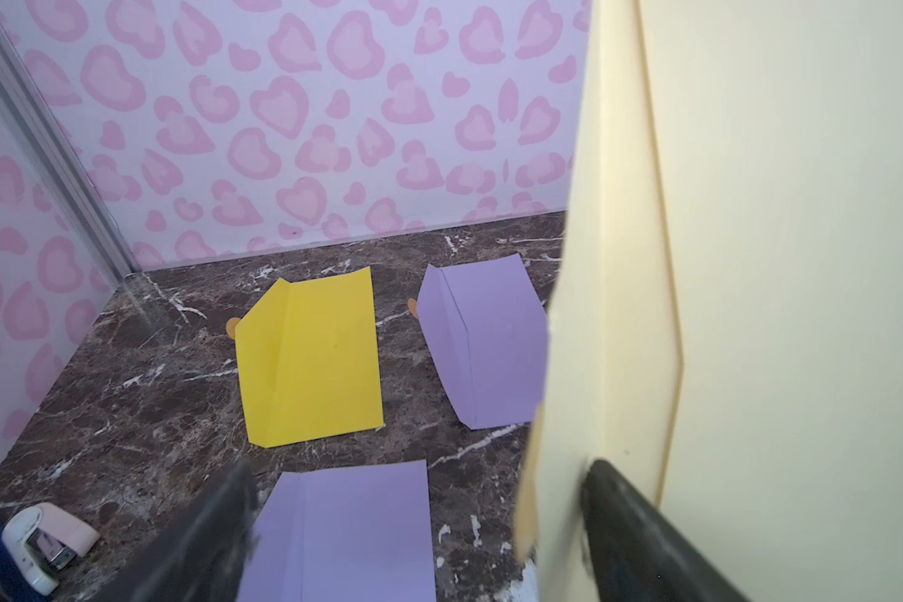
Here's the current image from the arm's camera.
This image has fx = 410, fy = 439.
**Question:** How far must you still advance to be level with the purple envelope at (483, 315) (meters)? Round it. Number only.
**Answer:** 0.33

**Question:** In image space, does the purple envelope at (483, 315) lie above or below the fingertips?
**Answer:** above

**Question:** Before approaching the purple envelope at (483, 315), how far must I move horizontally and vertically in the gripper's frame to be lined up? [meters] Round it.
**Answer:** 0.08 right, 0.19 down

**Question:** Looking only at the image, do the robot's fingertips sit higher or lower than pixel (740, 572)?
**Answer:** higher

